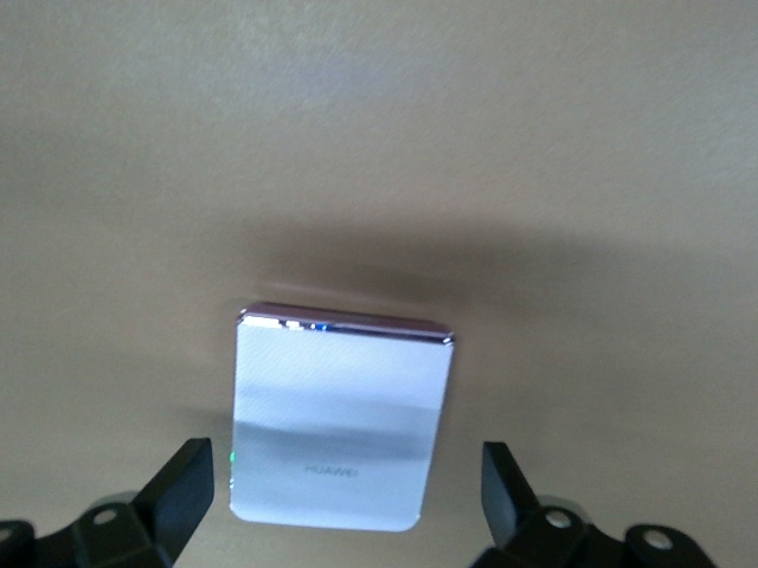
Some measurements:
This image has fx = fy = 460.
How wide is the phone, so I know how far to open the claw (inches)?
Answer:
2.9 in
